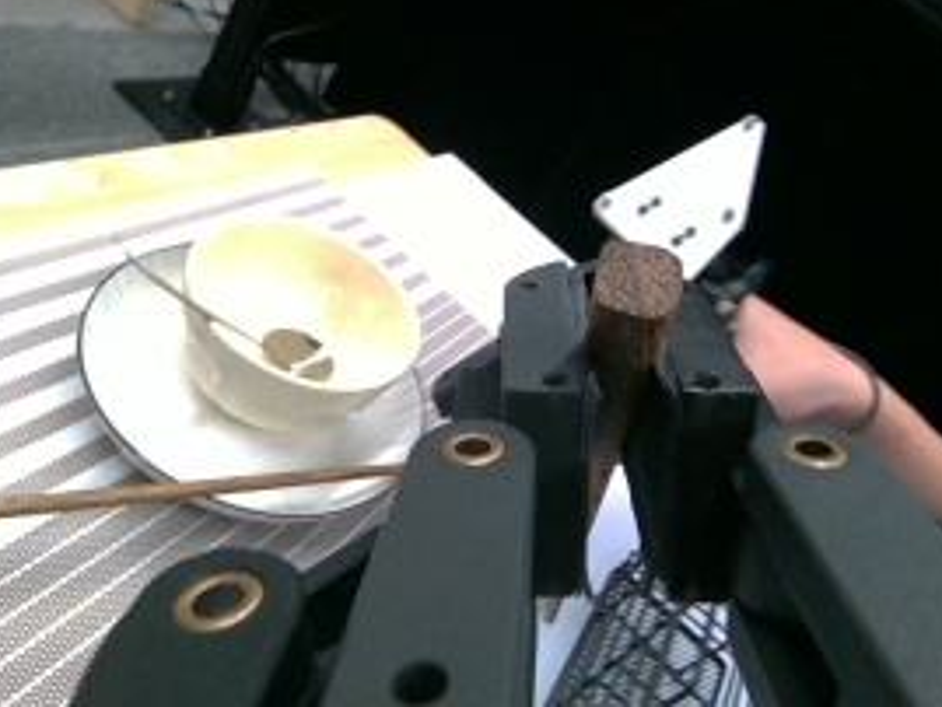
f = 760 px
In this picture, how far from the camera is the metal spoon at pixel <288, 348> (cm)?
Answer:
Around 40.5 cm
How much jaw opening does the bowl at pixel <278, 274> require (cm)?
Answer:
Around 11.9 cm
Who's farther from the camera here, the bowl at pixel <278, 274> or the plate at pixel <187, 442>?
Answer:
The bowl
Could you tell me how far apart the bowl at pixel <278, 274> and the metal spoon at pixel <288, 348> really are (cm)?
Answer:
Around 4.4 cm
